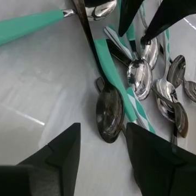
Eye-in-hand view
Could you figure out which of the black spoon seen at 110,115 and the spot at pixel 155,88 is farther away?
The spot at pixel 155,88.
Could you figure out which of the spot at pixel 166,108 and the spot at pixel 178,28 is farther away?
The spot at pixel 178,28.
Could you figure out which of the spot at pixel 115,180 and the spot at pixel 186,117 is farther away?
The spot at pixel 186,117.
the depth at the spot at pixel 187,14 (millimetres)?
Approx. 204 millimetres.
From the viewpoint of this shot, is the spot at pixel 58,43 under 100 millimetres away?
No.
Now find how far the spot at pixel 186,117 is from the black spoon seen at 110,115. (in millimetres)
Approx. 155 millimetres.
